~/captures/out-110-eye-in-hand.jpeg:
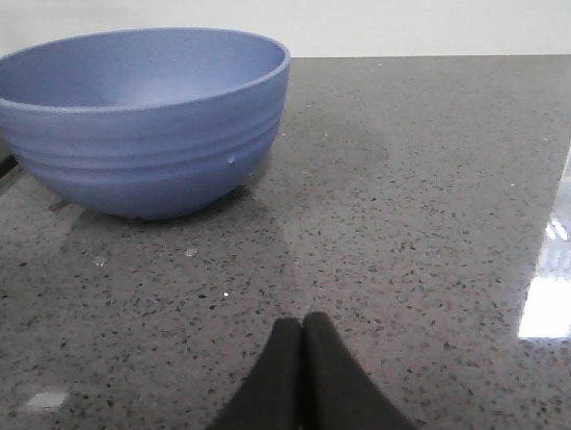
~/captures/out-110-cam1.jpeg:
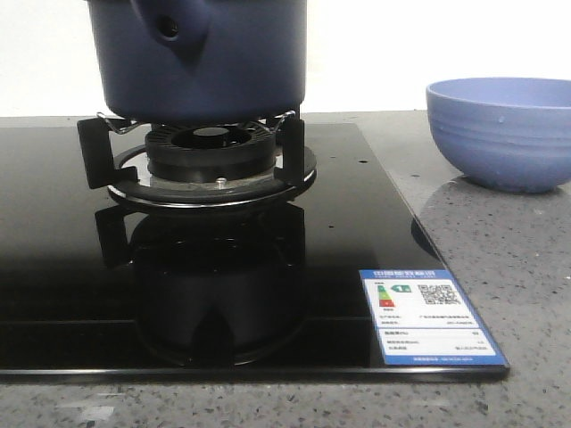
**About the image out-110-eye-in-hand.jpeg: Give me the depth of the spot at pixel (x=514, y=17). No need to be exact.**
52 centimeters

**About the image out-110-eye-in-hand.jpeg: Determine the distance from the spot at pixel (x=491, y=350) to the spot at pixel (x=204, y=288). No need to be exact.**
12 centimeters

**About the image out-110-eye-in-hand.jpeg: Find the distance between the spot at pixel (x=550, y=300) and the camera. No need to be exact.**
21 centimeters

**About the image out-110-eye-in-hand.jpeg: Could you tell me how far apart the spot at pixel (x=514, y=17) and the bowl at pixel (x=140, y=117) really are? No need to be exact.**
46 centimeters

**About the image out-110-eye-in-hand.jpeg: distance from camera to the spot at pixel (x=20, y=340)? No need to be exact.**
20 centimeters

